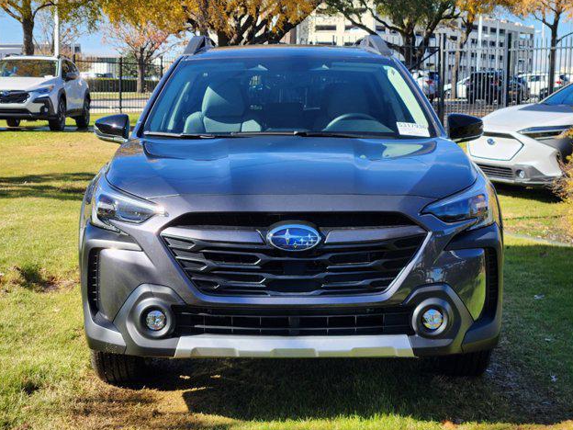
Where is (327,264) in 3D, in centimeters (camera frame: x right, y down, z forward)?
(17, 20, 343)

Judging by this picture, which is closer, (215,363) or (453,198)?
(453,198)

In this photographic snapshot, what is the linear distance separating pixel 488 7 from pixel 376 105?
33360mm

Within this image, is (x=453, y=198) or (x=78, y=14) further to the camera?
(x=78, y=14)

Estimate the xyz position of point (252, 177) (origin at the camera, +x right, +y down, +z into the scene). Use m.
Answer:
(-0.15, -0.16, 3.60)

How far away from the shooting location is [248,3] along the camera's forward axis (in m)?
24.9

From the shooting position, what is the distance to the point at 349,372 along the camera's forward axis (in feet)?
14.6

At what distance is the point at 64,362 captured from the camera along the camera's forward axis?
448 centimetres

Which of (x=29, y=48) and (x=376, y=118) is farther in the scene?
(x=29, y=48)

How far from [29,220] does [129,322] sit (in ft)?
18.5

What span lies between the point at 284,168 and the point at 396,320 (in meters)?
0.83

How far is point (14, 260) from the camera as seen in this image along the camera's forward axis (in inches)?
265

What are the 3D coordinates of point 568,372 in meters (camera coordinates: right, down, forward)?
(1.52, 0.85, 4.47)

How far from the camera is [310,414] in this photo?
3849 millimetres

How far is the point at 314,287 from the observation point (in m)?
3.44

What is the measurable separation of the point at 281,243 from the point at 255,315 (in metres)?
0.32

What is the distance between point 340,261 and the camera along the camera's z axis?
3.44m

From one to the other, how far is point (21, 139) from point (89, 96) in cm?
465

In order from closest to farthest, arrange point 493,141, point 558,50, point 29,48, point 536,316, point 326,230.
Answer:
point 326,230
point 536,316
point 493,141
point 558,50
point 29,48

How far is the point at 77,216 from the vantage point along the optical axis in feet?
29.9

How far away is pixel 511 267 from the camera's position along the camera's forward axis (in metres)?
7.05

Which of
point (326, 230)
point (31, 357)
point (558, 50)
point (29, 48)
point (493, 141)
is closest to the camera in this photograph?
point (326, 230)

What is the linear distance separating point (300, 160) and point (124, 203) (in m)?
0.83
